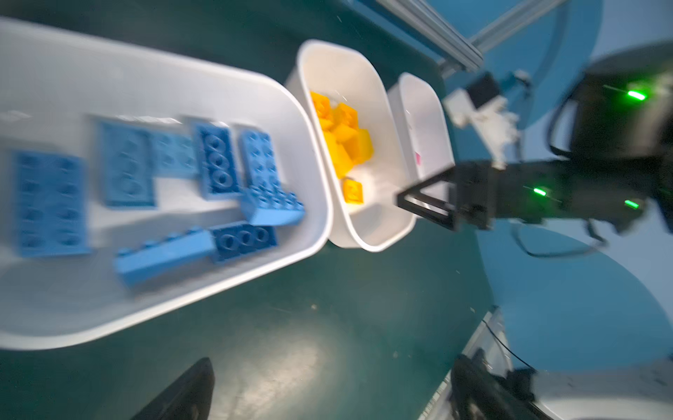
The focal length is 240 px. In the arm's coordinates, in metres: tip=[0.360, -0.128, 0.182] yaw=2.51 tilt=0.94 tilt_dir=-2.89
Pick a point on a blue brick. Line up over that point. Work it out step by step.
Blue brick: at (242, 239)
Spot straight below the gripper: (208, 316)
Offset right in the picture ≈ 0.018 m
Offset up in the picture ≈ 0.067 m
Picture right, in the arm's axes = (cos(yaw), sin(yaw)) = (cos(2.51), sin(2.51)) = (-0.807, 0.590)
Picture up, in the arm's axes = (-sin(yaw), cos(yaw)) = (-0.590, -0.807)
Move = offset right · picture right + offset up · picture up = 0.018 · (-0.807, 0.590) + 0.067 · (-0.590, -0.807) = (-0.054, -0.043) m
New position = tip + move = (0.360, -0.128) + (-0.054, -0.043) = (0.306, -0.171) m
Length of the move = √((-0.054)² + (-0.043)²) = 0.069 m
Lined up to begin with (within 0.02 m)? 0.069 ≥ 0.02, so no
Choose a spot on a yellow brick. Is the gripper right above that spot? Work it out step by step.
Yellow brick: at (358, 146)
Spot straight below the gripper: (208, 316)
Offset right in the picture ≈ 0.168 m
Offset up in the picture ≈ 0.207 m
Picture right, in the arm's axes = (cos(yaw), sin(yaw)) = (cos(2.51), sin(2.51)) = (-0.807, 0.590)
Picture up, in the arm's axes = (-sin(yaw), cos(yaw)) = (-0.590, -0.807)
Move = offset right · picture right + offset up · picture up = 0.168 · (-0.807, 0.590) + 0.207 · (-0.590, -0.807) = (-0.258, -0.068) m
New position = tip + move = (0.360, -0.128) + (-0.258, -0.068) = (0.102, -0.196) m
Length of the move = √((-0.258)² + (-0.068)²) = 0.267 m
Lined up (within 0.02 m)? 0.267 ≥ 0.02, so no
